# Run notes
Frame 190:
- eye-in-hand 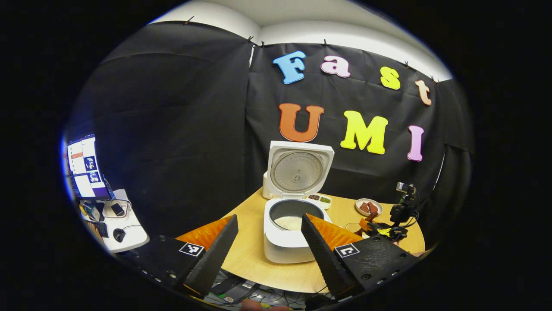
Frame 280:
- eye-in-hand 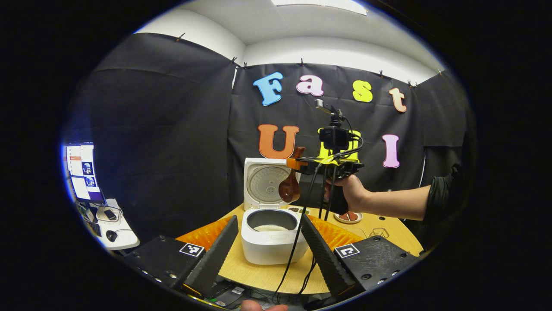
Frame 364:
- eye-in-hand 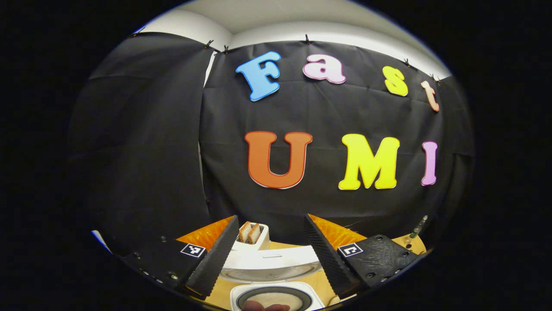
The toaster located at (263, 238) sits 0.434 metres from the camera.
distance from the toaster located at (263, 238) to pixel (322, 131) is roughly 0.552 metres
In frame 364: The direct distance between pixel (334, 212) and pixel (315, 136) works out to 0.415 metres.
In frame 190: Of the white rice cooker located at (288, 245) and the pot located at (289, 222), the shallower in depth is the white rice cooker.
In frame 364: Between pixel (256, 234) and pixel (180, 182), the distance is 0.438 metres.
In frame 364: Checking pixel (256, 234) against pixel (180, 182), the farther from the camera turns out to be pixel (180, 182).
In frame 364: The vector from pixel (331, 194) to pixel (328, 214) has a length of 0.117 metres.
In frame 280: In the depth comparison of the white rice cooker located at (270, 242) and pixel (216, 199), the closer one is the white rice cooker located at (270, 242).
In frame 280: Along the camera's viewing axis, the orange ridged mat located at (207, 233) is 0.094 metres out.
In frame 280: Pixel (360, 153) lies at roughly 0.861 metres from the camera.
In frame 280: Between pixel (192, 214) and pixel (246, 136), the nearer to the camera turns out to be pixel (192, 214).
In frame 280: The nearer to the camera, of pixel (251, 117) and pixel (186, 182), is pixel (186, 182).
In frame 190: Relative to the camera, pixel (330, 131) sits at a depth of 0.835 metres.
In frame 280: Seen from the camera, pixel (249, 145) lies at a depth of 1.034 metres.
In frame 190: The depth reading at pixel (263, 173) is 1.031 metres.
